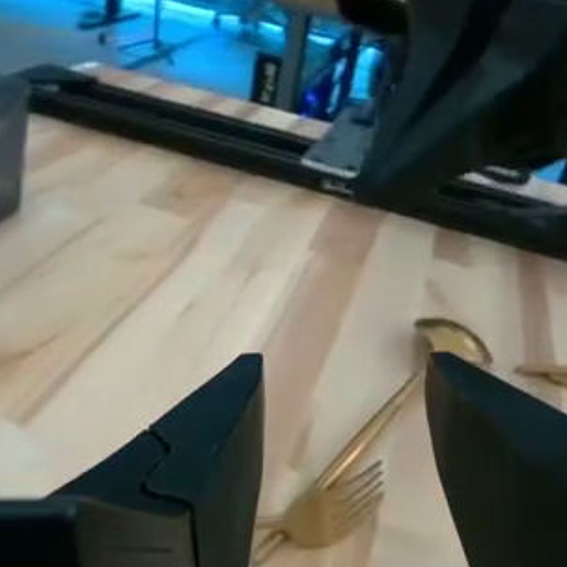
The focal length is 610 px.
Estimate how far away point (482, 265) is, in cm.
46.0
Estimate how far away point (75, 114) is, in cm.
55.5
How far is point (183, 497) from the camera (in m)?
0.06
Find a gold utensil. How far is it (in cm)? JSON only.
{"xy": [336, 504], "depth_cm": 25.5}
